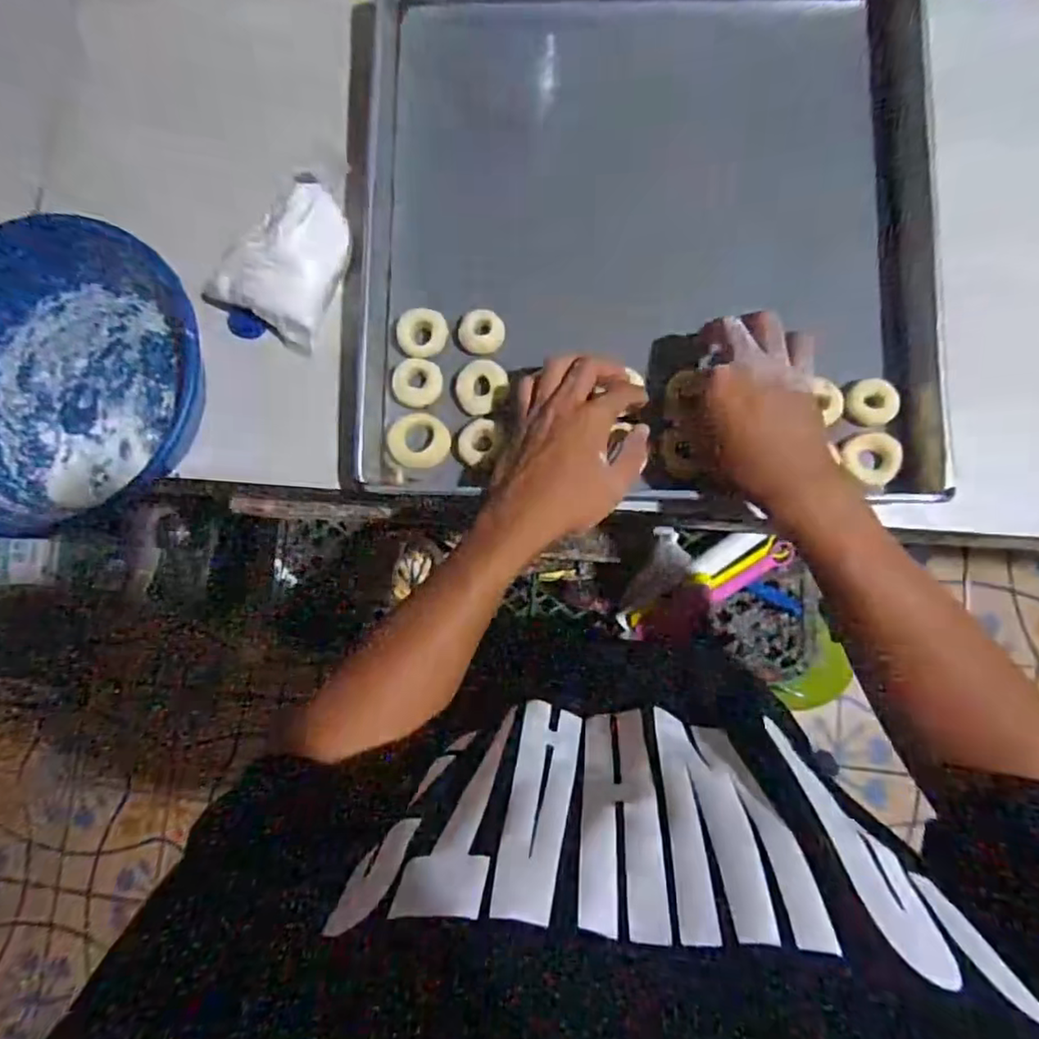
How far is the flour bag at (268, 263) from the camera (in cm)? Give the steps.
Opposite edges: (332, 193), (235, 336)
Actual size ~ 14.9 cm
Apparent size = sqrt((332 - 235)**2 + (336 - 193)**2) = 173 px
Focal length ~ 620 px
Distance from the camera = focal length * actual size / apparent size = 620 * 14.9 / 173 = 53.4 cm
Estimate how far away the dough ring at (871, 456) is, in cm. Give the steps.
Opposite edges: (840, 460), (903, 460)
Actual size ~ 5.0 cm
Apparent size = 903 - 840 = 63 px
Distance from the camera = focal length * actual size / apparent size = 620 * 5.0 / 63 = 49.2 cm
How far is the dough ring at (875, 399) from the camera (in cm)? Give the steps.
Opposite edges: (844, 404), (900, 404)
Actual size ~ 4.4 cm
Apparent size = 900 - 844 = 56 px
Distance from the camera = focal length * actual size / apparent size = 620 * 4.4 / 56 = 48.7 cm
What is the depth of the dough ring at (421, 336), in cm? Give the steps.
Opposite edges: (394, 333), (449, 333)
Actual size ~ 4.7 cm
Apparent size = 449 - 394 = 55 px
Distance from the camera = focal length * actual size / apparent size = 620 * 4.7 / 55 = 53.0 cm
